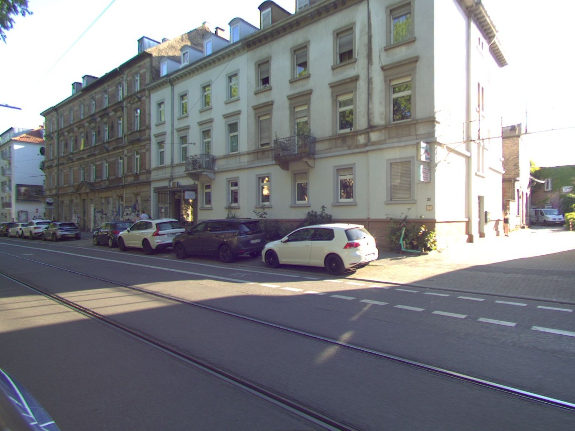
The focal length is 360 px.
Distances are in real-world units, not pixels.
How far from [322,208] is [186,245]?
719cm

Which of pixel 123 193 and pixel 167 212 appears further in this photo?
pixel 123 193

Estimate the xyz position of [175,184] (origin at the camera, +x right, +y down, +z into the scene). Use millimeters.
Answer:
(-8423, -2281, 27553)

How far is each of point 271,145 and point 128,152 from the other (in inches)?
709

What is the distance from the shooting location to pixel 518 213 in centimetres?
3259

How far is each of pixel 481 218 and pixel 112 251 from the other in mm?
20550

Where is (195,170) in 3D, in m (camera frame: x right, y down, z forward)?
(-6.20, -3.00, 24.59)

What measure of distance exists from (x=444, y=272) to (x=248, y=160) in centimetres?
1524

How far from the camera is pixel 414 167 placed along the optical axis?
602 inches

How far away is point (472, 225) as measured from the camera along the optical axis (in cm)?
1828

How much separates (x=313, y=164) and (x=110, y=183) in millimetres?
25192

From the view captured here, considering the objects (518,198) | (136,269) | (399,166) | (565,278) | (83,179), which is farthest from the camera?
(83,179)

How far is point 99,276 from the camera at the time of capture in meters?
9.74

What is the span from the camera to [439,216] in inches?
587

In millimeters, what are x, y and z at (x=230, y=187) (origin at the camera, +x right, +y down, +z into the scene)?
(-3758, -1850, 24194)

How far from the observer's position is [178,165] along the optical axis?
27.8 m

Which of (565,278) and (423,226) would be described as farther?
(423,226)

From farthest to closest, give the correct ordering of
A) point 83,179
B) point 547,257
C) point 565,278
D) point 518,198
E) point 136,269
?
1. point 83,179
2. point 518,198
3. point 547,257
4. point 136,269
5. point 565,278

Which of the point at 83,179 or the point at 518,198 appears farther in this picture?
the point at 83,179

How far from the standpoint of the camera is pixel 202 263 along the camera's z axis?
45.8 ft

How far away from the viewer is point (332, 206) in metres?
18.3

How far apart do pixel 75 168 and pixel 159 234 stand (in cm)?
3181

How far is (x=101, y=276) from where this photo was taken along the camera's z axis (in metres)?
9.81
